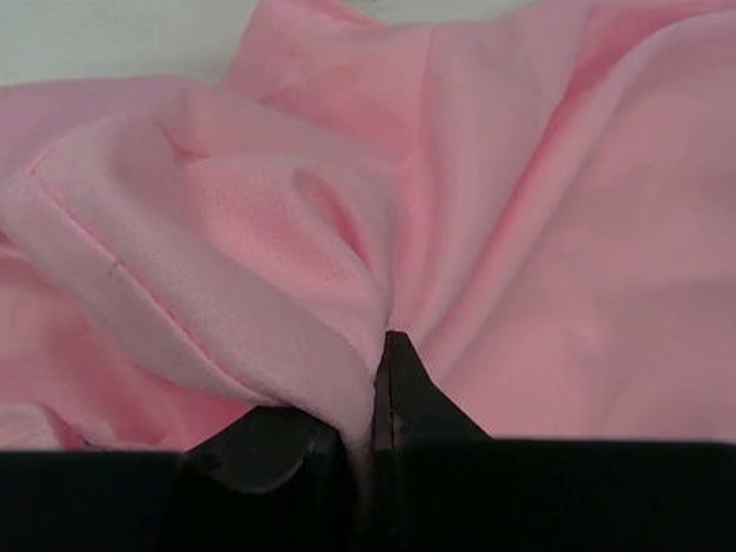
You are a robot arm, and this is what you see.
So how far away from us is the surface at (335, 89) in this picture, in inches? I'd say 9.4 in.
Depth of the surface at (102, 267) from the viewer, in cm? Depth: 10.7 cm.
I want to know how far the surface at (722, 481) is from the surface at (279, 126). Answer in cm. It comes to 19.3 cm.
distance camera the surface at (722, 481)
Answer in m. The camera is 0.033 m from the surface at (722, 481).
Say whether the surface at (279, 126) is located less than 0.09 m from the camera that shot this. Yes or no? no
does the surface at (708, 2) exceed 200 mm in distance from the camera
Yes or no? yes
